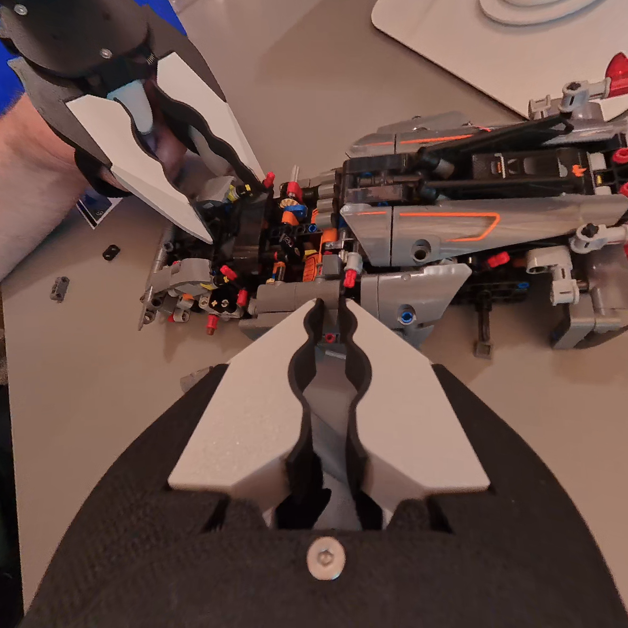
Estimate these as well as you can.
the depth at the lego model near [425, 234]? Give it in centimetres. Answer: 13.2
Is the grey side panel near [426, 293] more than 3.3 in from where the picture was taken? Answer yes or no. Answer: Yes
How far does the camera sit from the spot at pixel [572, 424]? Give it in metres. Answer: 0.134
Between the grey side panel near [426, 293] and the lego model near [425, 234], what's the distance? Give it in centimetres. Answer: 2.4
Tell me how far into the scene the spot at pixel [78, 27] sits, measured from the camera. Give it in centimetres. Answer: 20.1
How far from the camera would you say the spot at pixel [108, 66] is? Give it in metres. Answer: 0.205
